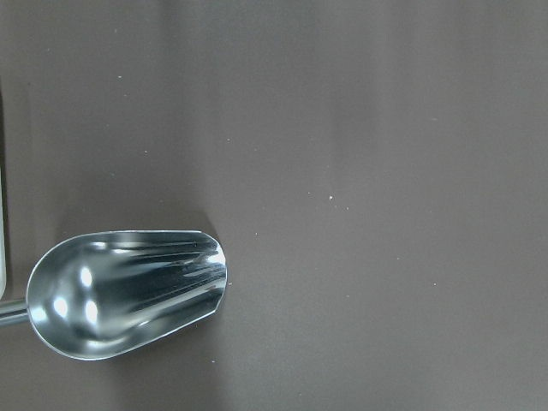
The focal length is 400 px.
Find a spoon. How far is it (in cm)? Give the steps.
Position in the image: (107, 293)
Endpoints: (26, 295), (222, 295)
Size in pixels = 222 − 26 = 196 px
Physical size ≈ 14.4 cm
Depth = focal length × physical size / size in pixels = 400 × 14.4 / 196 = 29.4 cm
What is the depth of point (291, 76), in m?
0.33
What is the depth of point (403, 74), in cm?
32.8
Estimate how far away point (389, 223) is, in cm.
33.9
